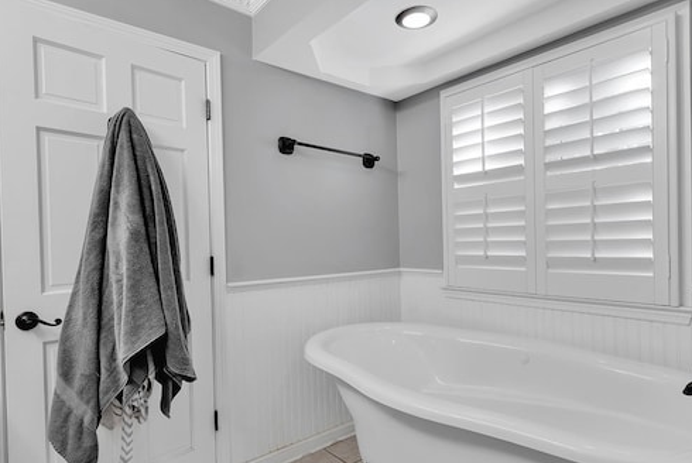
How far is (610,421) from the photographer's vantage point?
160 cm

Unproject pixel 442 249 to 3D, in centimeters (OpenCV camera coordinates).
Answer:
(61, 11, 256)

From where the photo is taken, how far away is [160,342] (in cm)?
141

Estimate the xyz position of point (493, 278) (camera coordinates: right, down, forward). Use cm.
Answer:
(82, 27, 225)

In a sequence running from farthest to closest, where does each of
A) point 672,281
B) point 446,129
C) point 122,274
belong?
point 446,129
point 672,281
point 122,274

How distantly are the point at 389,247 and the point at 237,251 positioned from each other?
113cm

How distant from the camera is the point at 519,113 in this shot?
7.06 feet

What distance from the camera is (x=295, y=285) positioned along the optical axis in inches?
88.7

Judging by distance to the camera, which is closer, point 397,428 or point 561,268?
point 397,428

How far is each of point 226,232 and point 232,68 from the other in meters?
0.82

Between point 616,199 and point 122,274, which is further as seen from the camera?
point 616,199

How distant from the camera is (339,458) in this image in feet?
7.16

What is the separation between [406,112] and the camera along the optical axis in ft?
9.24

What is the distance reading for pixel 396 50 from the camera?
2.39 m

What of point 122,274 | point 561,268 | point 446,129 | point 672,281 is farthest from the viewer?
point 446,129

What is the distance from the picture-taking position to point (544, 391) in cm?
182

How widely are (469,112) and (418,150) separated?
44 cm

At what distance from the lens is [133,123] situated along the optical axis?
5.02 ft

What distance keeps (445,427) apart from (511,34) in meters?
1.88

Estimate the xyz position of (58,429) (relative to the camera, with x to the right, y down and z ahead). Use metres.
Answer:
(-0.97, 0.67, 1.34)

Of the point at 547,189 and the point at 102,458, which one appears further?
the point at 547,189

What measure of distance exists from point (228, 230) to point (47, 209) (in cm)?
72

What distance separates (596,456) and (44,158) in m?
1.98
